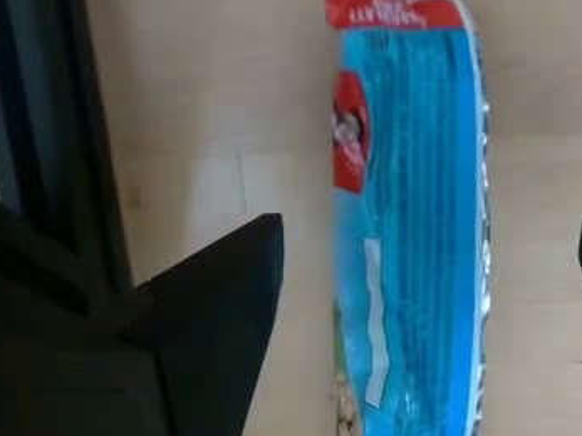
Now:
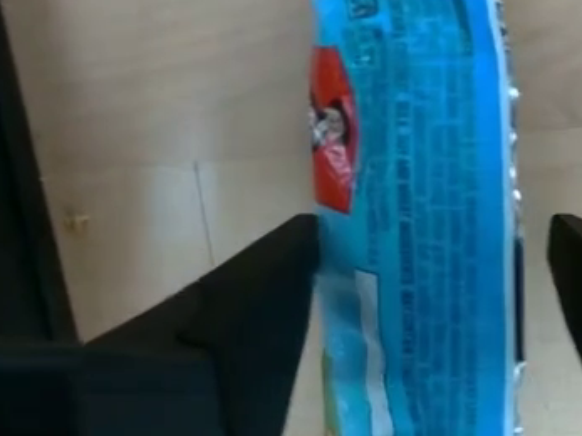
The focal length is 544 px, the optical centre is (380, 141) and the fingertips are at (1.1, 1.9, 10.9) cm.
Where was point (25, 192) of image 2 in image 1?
[103, 174]
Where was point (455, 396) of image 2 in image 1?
[436, 330]
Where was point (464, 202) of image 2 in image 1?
[447, 187]
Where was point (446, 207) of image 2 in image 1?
[434, 190]
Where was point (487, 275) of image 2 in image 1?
[462, 241]
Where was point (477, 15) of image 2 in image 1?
[461, 49]
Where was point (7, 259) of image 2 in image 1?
[88, 224]
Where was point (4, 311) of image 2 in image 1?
[84, 263]
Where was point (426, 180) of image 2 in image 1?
[420, 170]
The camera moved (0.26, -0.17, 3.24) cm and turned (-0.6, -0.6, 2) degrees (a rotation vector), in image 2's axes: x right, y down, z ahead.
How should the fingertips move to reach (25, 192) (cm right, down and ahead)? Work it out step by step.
Match in image 1: (103, 174)
Lens distortion: small
Without the rotation = (103, 174) rotated by (0.6, 0.6, -2) degrees = (112, 178)
Parallax in x = 112 - 25 = 87 px
Pixels from centre = 112 - 380 = -268 px
Depth = (focal length * move right - pixels from centre * move ahead) / parallax = (544 * 0.26 - (-268) * 3.24) / 87 = (141.44 - (-868.32)) / 87 = 1009.76 / 87 = 11.6 cm
Right of the camera = (x - centre x) * depth / focal length = (25 - 380) * 11.6 / 544 = -7.6 cm
Down from the camera = (y - centre y) * depth / focal length = (192 - 141) * 11.6 / 544 = 1.1 cm
From the fingertips = (right, down, depth) - fingertips = (-7.6, 1.1, 11.6) - (1.1, 1.9, 10.9) = (-8.7, -0.8, 0.7) cm
Between the fingers? no
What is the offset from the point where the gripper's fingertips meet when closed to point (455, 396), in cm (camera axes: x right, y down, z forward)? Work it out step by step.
Match in image 1: (436, 330)
Lens distortion: small
Without the rotation = (436, 330) rotated by (0.6, 0.6, -2) degrees = (448, 322)
Parallax in y = 322 - 396 = -74 px
Pixels from centre = 322 - 141 = 181 px
Depth = (focal length * move down - pixels from centre * move ahead) / parallax = (544 * (-0.17) - 181 * 3.24) / (-74) = (-92.48 - 586.44) / (-74) = -678.92 / (-74) = 9.2 cm
Right of the camera = (x - centre x) * depth / focal length = (455 - 380) * 9.2 / 544 = 1.3 cm
Down from the camera = (y - centre y) * depth / focal length = (396 - 141) * 9.2 / 544 = 4.3 cm
From the fingertips = (right, down, depth) - fingertips = (1.3, 4.3, 9.2) - (1.1, 1.9, 10.9) = (0.2, 2.4, -1.7) cm
Between the fingers? maybe
